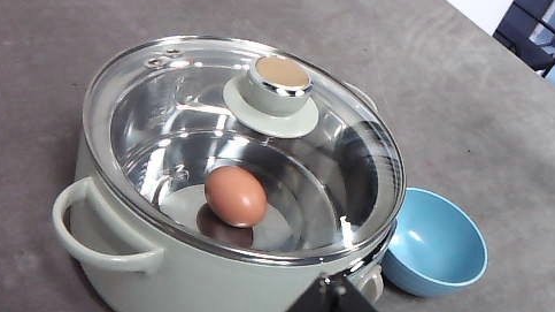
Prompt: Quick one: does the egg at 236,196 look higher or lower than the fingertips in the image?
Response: In the image, the egg at 236,196 appears higher than the fingertips.

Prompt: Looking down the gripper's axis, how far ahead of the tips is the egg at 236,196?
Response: 27 centimetres from the fingertips.

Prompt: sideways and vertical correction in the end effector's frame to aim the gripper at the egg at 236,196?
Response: Move 8 centimetres to the left and 8 centimetres down.

